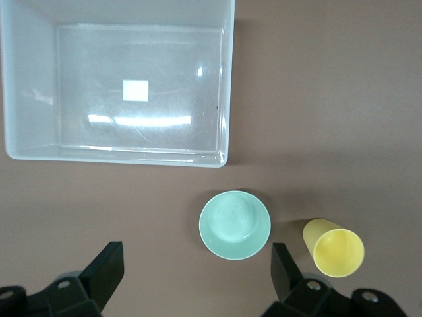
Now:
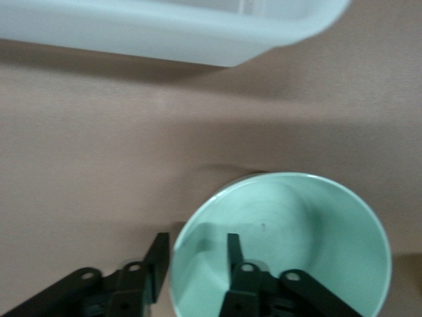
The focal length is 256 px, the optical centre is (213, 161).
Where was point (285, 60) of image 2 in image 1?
[233, 151]
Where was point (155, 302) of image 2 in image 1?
on the gripper
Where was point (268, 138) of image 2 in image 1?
[230, 178]
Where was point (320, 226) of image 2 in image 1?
[254, 210]
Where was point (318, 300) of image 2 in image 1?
on the gripper
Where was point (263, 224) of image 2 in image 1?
[232, 211]
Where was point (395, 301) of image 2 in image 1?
[292, 241]
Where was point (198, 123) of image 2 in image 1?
[204, 175]
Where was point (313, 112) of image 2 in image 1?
[245, 168]
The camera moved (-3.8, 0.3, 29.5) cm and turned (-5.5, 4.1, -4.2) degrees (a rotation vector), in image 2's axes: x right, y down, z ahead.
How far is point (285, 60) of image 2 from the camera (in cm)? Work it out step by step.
Same point in image 1: (233, 151)
Lens distortion: small
With the camera's turn undone = (233, 151) rotated by (5.5, -4.1, 4.2) degrees = (216, 127)
Parallax in x = 216 - 285 = -69 px
Pixels from centre = 216 - 213 = 3 px
Depth = (focal length × move right - pixels from centre × move ahead) / parallax = (256 × (-3.8) - 3 × 29.5) / (-69) = (-972.8 - 88.5) / (-69) = -1061.3 / (-69) = 15.4 cm
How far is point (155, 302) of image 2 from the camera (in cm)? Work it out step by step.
Same point in image 1: it moves with the camera, so can't triangulate
Depth by eye ≈ 12.9 cm
